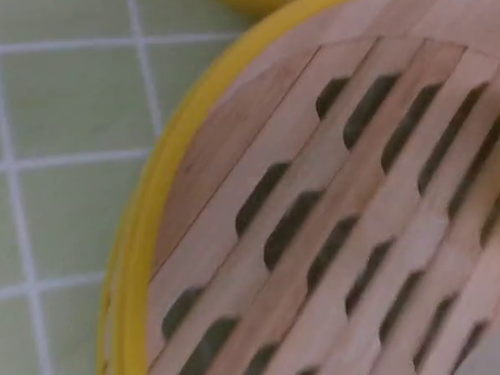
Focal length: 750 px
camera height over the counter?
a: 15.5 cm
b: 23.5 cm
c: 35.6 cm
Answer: b
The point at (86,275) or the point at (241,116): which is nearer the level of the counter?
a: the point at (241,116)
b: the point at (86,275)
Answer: b
